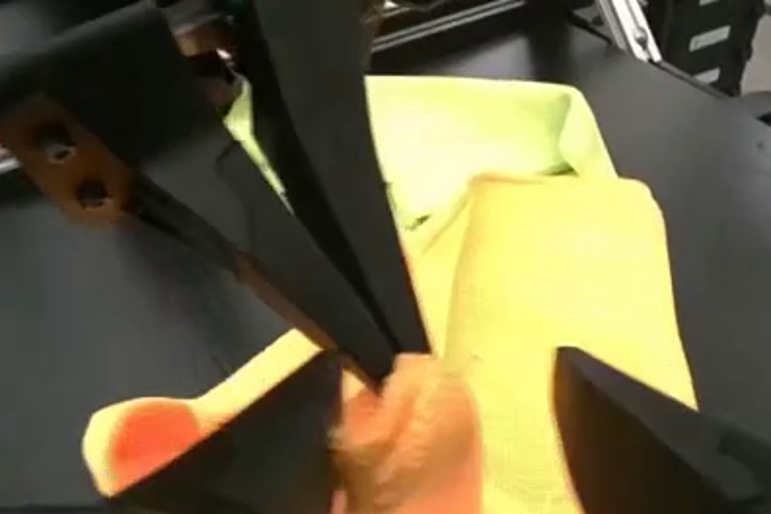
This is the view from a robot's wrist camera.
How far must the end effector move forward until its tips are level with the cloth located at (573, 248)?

7.8 inches

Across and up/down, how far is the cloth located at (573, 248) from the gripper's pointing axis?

3.0 inches to the right; 1.6 inches down

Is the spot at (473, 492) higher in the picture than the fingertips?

no

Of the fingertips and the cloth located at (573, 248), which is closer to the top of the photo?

the cloth located at (573, 248)

